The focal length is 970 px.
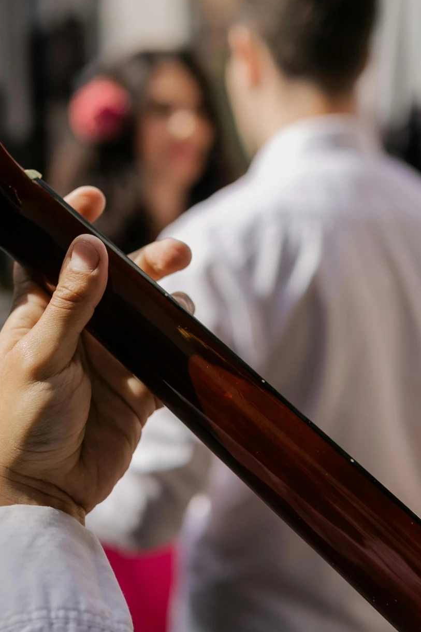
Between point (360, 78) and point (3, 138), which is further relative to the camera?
point (3, 138)

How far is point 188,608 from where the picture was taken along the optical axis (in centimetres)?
126

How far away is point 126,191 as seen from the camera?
2286 millimetres

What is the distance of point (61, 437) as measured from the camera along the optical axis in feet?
1.76

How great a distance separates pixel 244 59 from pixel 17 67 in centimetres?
109

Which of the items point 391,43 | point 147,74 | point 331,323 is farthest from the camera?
point 391,43

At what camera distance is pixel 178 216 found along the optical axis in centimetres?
239

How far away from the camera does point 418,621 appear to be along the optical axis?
22.0 inches

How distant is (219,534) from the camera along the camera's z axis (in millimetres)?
1210

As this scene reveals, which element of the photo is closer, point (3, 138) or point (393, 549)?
point (393, 549)

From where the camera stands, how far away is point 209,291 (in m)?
1.16

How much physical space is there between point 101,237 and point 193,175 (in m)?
1.97

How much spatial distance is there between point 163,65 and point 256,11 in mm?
1025

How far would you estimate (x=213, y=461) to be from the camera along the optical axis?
3.76 ft

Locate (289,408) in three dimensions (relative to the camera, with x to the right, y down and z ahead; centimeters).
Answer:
(5, 5, 58)

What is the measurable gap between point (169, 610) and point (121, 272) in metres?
1.01

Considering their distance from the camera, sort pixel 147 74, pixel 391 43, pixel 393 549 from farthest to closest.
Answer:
pixel 391 43 → pixel 147 74 → pixel 393 549

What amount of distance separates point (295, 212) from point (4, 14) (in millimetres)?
1323

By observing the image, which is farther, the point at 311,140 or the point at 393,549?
the point at 311,140

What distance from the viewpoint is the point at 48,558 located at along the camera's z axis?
500 millimetres

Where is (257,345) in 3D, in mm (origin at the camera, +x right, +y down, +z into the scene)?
(57, 36, 1186)

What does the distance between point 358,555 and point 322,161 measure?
2.69 feet

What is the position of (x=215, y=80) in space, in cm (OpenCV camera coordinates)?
(1, -66, 276)
